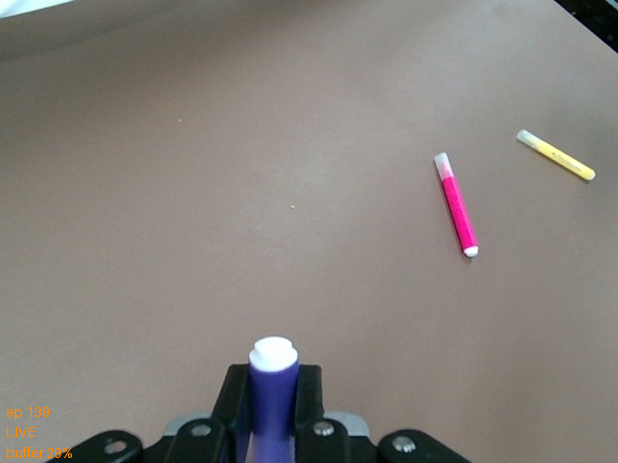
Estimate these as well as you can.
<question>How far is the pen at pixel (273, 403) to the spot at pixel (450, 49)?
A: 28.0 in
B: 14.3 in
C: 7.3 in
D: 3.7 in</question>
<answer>A</answer>
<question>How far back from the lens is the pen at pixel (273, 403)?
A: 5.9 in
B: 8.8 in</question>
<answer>A</answer>
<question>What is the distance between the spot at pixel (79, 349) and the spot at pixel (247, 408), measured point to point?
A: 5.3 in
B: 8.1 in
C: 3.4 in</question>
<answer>B</answer>
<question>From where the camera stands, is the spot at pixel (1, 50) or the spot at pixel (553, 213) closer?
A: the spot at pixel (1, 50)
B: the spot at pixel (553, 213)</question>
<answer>A</answer>
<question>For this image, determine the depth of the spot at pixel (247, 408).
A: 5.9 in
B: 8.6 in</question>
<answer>A</answer>
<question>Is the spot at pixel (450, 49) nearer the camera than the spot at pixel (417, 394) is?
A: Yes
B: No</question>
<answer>B</answer>
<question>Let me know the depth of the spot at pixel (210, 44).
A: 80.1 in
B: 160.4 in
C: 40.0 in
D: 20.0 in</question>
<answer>D</answer>
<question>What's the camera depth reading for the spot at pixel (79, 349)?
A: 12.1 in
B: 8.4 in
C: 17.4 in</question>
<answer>A</answer>
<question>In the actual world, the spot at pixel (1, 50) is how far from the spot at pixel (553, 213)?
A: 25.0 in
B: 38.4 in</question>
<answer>A</answer>
